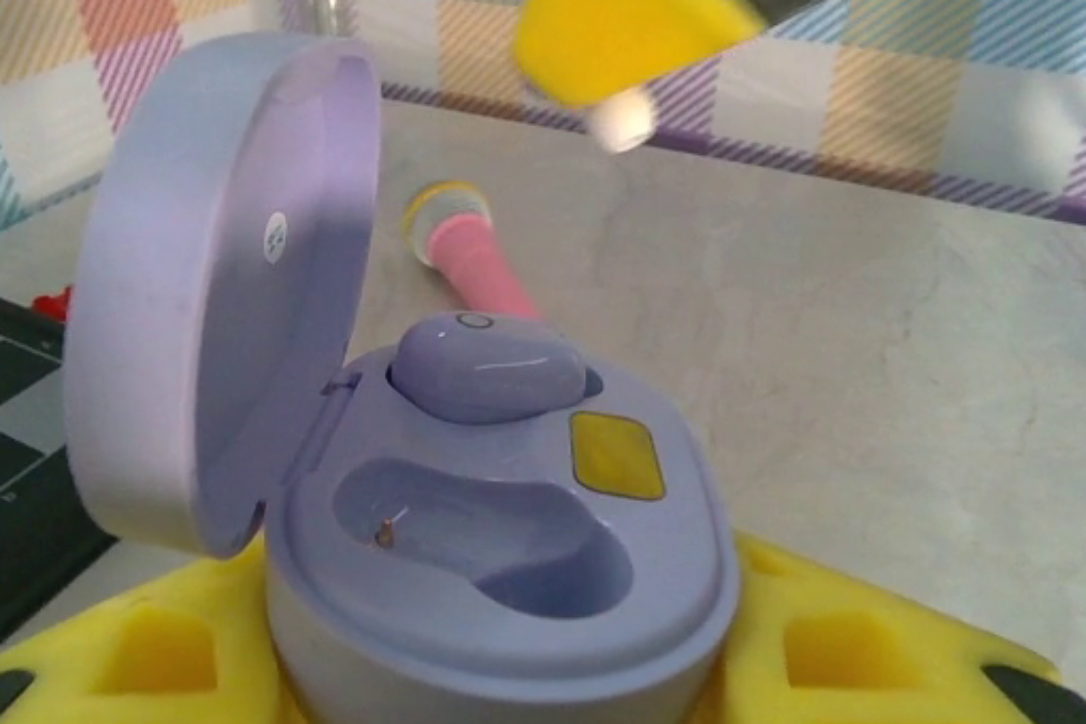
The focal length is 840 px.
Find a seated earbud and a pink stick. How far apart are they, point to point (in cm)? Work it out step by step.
Seated earbud: pixel (469, 367), depth ≈ 8.3 cm
Pink stick: pixel (463, 250), depth ≈ 46.4 cm
Offset across the image ≈ 2.4 cm
Depth offset = 46.4 - 8.3 = 38.1 cm
Total distance = sqrt(offset across the image^2 + depth offset^2) = sqrt(2.4^2 + 38.1^2) = 38.2 cm
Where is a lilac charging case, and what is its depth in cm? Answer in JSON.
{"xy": [535, 624], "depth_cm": 5.5}
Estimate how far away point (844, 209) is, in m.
0.564
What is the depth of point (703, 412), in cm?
38.6
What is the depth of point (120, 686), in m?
0.061
